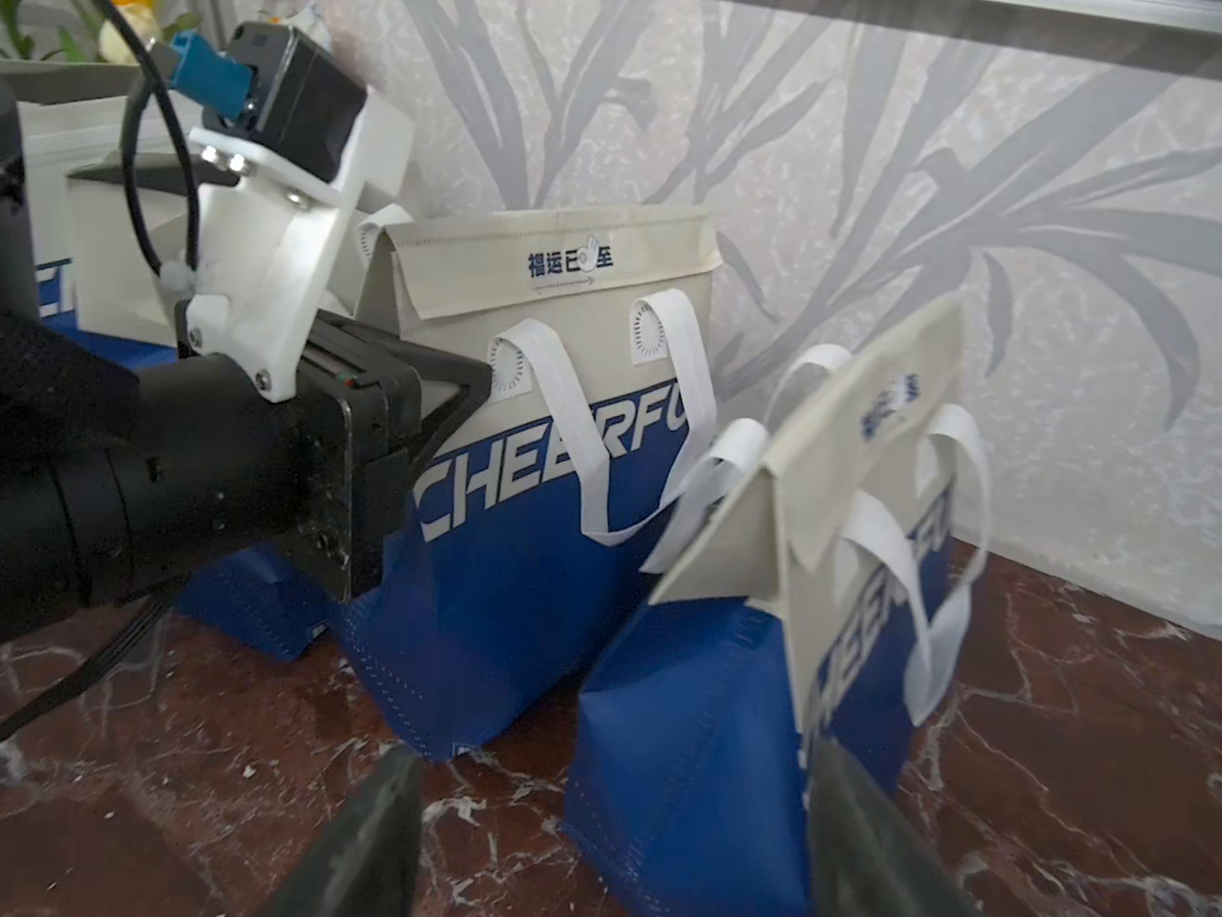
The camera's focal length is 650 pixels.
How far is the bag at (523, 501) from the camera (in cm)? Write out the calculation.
Actual span ≈ 27.3 cm
Edges: (501, 730), (552, 211)
Apparent span = √((552 - 501)² + (730 - 211)²) = 521 px
Depth = focal length · actual span / apparent span = 650 · 27.3 / 521 = 34.1 cm
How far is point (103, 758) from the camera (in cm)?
36.1
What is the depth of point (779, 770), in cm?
23.4
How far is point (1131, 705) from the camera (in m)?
0.453
